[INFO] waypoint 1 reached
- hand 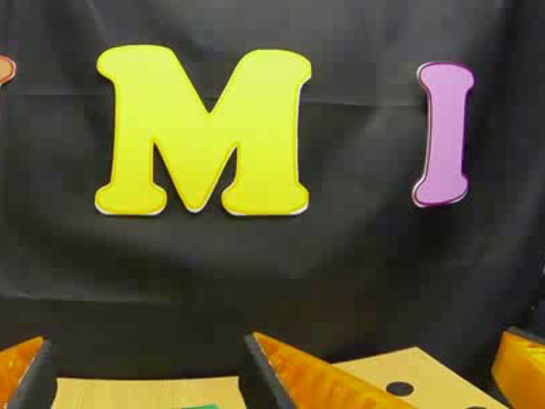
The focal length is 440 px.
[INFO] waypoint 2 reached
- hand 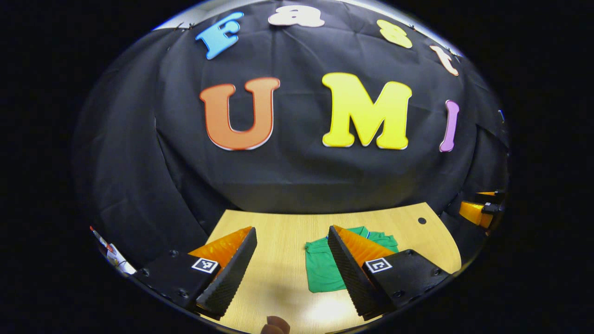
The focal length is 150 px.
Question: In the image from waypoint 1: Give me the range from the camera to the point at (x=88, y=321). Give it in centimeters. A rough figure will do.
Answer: 63 cm

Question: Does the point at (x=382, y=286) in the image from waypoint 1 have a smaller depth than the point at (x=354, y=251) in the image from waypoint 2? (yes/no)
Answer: No

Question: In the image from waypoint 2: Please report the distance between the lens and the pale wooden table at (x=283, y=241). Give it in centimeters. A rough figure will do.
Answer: 48 cm

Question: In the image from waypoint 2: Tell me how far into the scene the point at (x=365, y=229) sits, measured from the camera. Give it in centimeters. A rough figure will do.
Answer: 48 cm

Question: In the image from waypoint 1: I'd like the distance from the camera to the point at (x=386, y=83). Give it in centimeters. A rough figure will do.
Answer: 75 cm

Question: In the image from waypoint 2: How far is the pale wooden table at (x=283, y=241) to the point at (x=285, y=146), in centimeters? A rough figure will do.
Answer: 37 cm

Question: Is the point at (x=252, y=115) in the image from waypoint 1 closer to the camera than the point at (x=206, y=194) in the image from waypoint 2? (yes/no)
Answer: No

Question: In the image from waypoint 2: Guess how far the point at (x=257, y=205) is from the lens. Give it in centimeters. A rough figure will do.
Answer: 58 cm

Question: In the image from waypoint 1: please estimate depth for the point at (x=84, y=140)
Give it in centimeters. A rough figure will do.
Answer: 61 cm

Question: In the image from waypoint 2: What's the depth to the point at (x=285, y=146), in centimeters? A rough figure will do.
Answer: 45 cm

